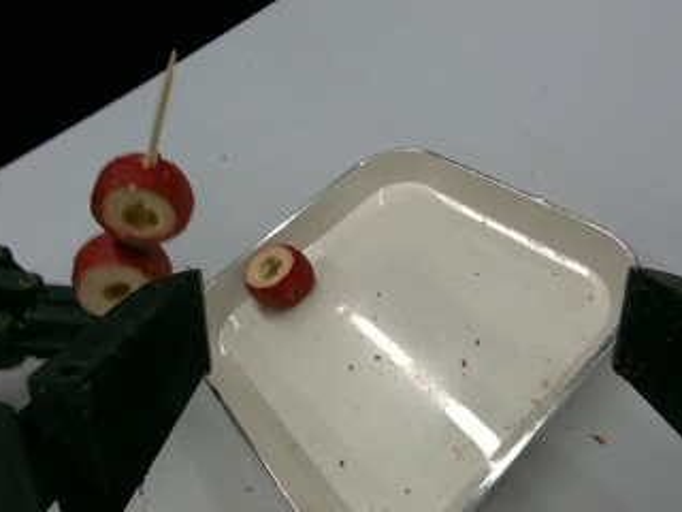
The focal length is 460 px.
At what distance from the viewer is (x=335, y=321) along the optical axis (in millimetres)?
207

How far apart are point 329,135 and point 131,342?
0.849ft

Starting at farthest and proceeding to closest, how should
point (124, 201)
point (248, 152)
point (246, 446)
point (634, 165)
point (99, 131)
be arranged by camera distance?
point (99, 131)
point (248, 152)
point (634, 165)
point (246, 446)
point (124, 201)

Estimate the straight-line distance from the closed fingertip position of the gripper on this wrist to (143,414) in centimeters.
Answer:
6.3

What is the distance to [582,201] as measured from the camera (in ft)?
0.680

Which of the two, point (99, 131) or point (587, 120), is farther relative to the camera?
point (99, 131)

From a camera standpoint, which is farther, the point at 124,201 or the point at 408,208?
the point at 408,208

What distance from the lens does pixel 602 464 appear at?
5.54 inches

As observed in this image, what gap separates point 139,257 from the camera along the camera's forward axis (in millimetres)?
159

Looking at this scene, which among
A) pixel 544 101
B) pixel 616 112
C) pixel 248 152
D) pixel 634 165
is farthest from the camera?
pixel 248 152

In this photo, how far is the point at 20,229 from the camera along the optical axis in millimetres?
363

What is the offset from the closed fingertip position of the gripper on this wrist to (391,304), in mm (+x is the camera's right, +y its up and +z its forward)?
(7, -15, 91)

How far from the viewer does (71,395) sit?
6.0 centimetres

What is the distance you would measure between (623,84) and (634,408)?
0.619 feet

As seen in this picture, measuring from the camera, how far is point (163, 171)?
0.482 ft

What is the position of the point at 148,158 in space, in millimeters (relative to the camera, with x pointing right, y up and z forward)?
(-59, 30, 147)

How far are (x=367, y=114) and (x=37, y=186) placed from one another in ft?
0.935

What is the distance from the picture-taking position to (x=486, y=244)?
20.6cm

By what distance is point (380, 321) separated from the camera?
199mm

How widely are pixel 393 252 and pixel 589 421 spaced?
10.9 cm

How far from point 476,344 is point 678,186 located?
11.7 centimetres

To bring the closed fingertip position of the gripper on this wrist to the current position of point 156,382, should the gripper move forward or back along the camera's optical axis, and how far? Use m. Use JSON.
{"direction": "back", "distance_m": 0.036}

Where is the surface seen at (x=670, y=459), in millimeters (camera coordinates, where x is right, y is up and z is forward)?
(101, -63, 135)

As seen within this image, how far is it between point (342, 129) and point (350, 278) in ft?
0.431

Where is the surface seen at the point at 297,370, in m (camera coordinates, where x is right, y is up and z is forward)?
(-0.018, -0.048, 0.198)

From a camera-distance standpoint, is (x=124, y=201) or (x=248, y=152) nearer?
(x=124, y=201)

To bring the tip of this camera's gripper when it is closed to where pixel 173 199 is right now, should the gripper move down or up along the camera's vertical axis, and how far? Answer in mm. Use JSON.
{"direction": "up", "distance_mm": 24}
